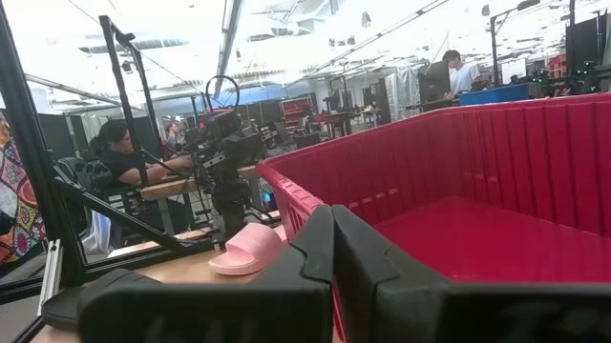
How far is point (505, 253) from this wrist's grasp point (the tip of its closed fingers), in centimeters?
47.1

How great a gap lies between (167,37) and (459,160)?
596.6 centimetres

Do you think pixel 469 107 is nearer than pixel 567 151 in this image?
No

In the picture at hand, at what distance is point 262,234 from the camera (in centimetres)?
63.1

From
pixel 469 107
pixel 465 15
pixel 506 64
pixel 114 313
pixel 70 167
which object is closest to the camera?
pixel 114 313

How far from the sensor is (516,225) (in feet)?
1.718

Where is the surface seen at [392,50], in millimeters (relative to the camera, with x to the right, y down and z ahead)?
(1699, -2374, 6010)

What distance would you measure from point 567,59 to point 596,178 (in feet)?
13.844

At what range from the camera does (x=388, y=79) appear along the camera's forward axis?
6131 mm

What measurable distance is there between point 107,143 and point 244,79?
412.0 cm

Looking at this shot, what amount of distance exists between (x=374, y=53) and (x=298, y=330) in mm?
6677

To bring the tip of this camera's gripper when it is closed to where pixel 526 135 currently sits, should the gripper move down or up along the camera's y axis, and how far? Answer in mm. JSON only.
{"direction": "up", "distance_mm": 76}

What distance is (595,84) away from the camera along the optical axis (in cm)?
323.8

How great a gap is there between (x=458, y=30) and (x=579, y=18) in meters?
1.713

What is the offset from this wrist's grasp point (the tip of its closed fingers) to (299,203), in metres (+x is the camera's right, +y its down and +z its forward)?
(-0.016, 0.010, 0.161)

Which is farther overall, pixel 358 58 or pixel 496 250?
pixel 358 58

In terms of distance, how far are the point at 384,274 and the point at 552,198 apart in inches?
22.41

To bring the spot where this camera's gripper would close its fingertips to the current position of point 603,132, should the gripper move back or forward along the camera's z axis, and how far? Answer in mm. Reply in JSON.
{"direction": "forward", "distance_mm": 287}

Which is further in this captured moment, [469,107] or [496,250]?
[469,107]

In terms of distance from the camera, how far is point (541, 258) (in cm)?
43.1

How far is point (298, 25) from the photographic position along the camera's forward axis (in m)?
5.974

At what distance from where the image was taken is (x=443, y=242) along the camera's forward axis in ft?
1.764

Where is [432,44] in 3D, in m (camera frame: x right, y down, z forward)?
(2.317, -2.319, 5.591)

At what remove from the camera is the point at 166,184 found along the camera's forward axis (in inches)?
81.66

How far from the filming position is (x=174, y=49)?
5491 millimetres

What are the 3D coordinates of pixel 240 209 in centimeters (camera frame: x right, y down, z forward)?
(-16.0, 9.2, 74.8)

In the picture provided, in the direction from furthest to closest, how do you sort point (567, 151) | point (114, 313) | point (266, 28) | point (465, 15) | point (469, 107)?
point (266, 28) → point (465, 15) → point (469, 107) → point (567, 151) → point (114, 313)
